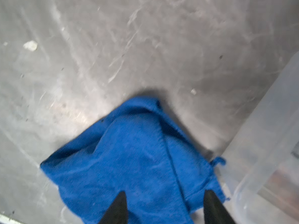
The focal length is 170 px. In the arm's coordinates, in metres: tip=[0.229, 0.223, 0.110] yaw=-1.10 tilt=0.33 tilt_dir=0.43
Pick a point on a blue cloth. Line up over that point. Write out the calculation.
Blue cloth: pixel (133, 165)
Going straight down, the gripper lands at: (159, 146)
Offset right in the picture ≈ -0.027 m
Offset up in the picture ≈ -0.023 m
Picture right, in the arm's axes = (cos(yaw), sin(yaw)) = (cos(-1.10), sin(-1.10)) = (0.454, -0.891)
Picture up, in the arm's axes = (-sin(yaw), cos(yaw)) = (0.891, 0.454)
Move = offset right * picture right + offset up * picture up = -0.027 * (0.454, -0.891) + (-0.023) * (0.891, 0.454) = (-0.033, 0.014) m
Target = tip + move = (0.229, 0.223) + (-0.033, 0.014) = (0.196, 0.237) m
Length of the move = sqrt((-0.033)^2 + 0.014^2) = 0.036 m
Lined up before moving (within 0.02 m)? 0.036 >= 0.02, so no
